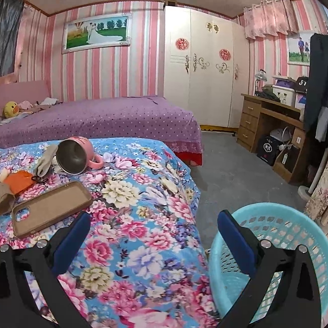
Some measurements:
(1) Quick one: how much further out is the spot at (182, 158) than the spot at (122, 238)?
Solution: 94.4cm.
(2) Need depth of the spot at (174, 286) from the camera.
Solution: The depth is 12.1cm.
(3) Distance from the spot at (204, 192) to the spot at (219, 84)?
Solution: Around 200.0cm, point to point.
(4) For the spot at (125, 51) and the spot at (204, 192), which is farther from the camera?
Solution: That would be the spot at (125, 51).
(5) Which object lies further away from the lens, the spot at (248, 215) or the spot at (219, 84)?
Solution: The spot at (219, 84), by depth.
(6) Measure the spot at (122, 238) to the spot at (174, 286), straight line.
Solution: Somewhere around 8.7cm.
